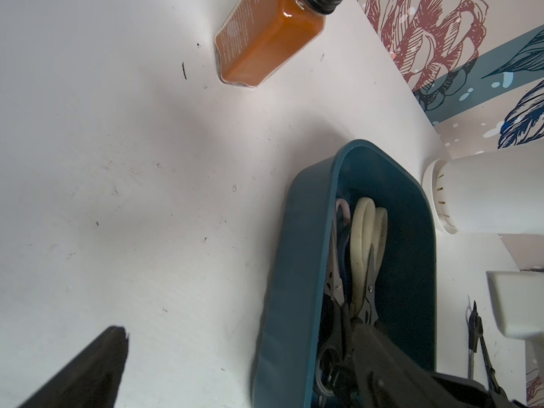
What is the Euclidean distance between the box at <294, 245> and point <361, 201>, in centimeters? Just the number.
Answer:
9.3
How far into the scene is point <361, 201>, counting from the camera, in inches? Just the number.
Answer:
10.1
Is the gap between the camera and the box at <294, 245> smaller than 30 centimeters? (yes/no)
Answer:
yes
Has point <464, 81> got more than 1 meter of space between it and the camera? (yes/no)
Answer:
no
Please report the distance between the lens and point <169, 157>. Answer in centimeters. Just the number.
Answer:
17.6
